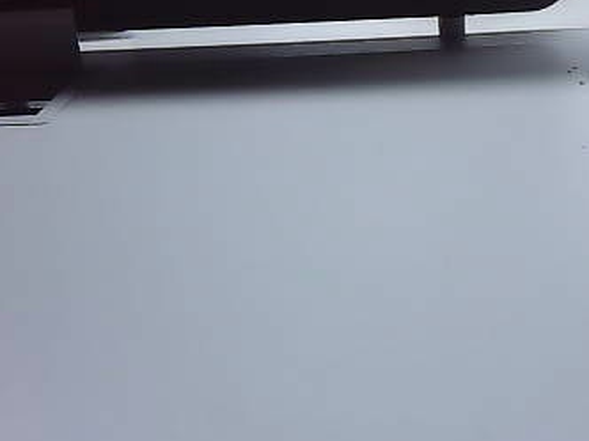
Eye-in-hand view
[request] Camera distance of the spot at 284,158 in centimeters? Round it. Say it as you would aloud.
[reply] Fifty-three centimetres
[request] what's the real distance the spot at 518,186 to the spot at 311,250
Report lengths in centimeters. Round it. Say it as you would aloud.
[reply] Thirteen centimetres
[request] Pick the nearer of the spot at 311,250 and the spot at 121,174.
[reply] The spot at 311,250
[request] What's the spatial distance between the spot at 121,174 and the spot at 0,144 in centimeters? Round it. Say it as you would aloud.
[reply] Twelve centimetres
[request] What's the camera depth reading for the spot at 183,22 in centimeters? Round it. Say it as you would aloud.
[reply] Seventy centimetres
